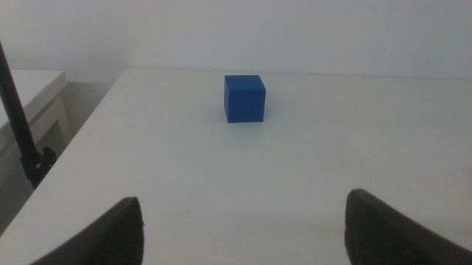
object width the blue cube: 6 cm
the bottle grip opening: not in view
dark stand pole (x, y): 18,126
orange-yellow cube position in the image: orange-yellow cube not found
